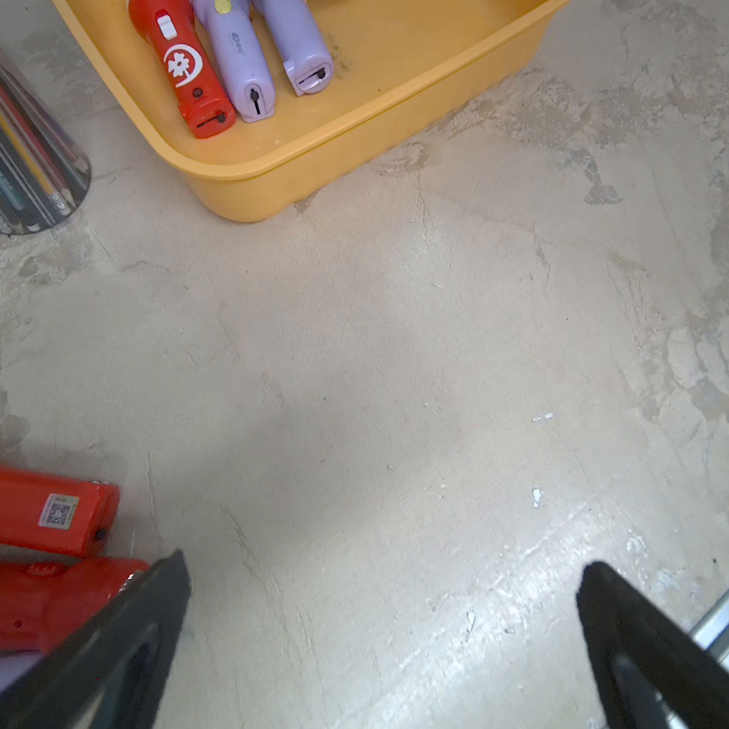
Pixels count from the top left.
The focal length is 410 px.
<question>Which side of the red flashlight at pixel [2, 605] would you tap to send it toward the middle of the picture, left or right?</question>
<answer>left</answer>
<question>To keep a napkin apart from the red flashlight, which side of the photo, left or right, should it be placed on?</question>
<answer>right</answer>
